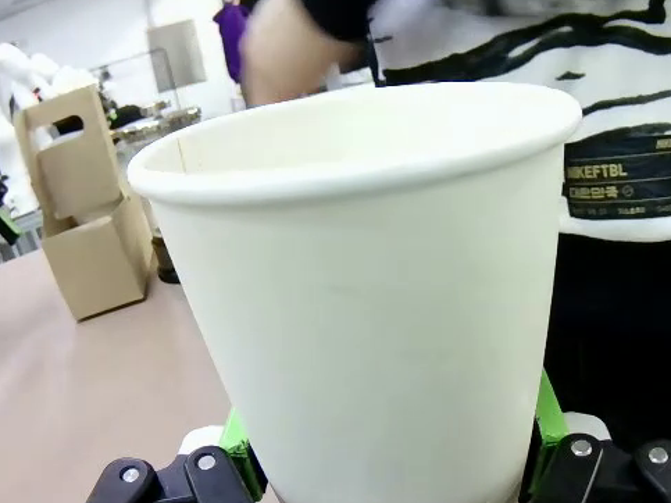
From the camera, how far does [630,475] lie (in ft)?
0.267

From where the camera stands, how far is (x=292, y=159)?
12.4cm

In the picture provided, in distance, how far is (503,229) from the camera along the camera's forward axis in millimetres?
66

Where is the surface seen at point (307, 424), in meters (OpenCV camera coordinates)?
(-0.005, 0.029, 0.081)

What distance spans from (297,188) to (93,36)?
6387mm

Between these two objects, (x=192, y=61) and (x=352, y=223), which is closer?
(x=352, y=223)

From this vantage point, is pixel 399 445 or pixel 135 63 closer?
pixel 399 445

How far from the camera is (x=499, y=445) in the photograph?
3.43 inches

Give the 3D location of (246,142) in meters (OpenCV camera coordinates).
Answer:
(-0.022, -0.026, 0.120)

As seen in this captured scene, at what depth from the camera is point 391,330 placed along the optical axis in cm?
6.8

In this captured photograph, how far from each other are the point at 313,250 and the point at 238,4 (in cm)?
439.3

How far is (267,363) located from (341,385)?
0.012 m

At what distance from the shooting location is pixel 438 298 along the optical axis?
6.7 cm

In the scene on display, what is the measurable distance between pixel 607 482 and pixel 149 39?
6.259m

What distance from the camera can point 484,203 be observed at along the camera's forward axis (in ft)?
0.204

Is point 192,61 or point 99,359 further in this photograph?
point 192,61

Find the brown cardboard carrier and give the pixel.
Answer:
(82,217)

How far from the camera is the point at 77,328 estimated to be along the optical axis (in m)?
0.469

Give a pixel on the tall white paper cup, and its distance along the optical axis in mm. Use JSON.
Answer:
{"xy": [366, 307], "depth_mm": 67}
